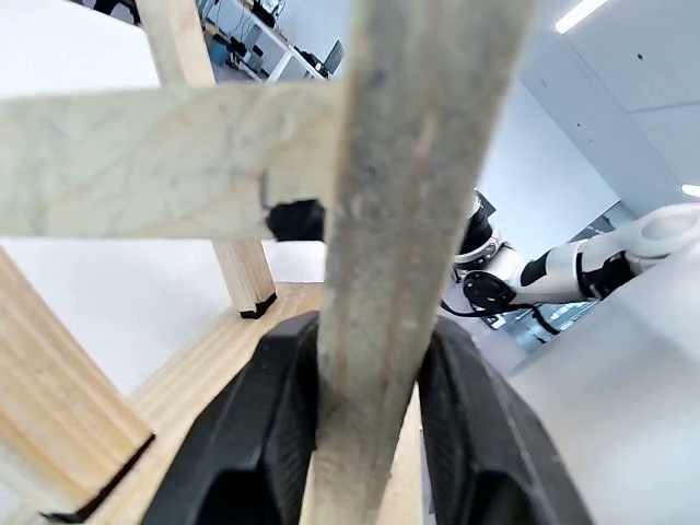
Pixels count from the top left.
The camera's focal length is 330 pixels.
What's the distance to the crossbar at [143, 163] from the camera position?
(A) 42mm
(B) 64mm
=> B
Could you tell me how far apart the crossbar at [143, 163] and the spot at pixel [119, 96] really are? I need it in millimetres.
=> 14mm
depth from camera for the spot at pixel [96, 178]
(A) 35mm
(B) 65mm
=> B
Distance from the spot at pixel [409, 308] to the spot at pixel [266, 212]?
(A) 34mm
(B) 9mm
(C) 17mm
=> A
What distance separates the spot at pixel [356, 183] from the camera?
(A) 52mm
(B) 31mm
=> A
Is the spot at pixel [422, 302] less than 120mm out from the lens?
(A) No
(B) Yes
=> B
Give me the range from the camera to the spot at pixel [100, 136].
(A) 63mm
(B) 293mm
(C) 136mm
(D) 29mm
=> A
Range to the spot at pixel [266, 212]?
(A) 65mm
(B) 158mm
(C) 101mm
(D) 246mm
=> A
